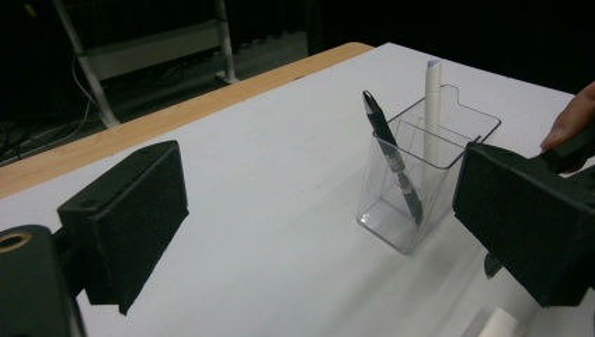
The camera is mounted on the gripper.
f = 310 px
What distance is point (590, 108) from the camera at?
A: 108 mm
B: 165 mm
B: 165 mm
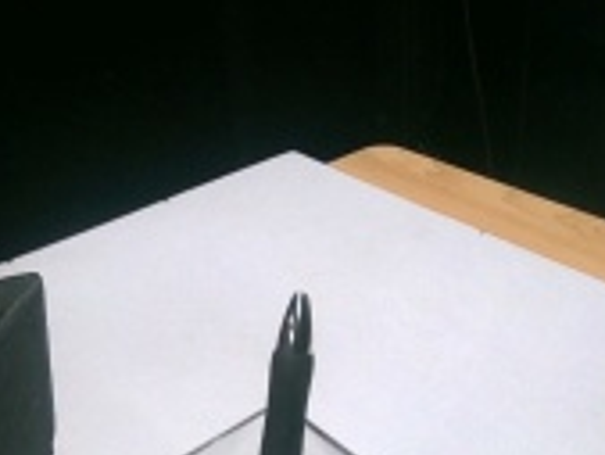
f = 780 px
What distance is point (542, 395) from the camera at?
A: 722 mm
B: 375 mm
B: 375 mm
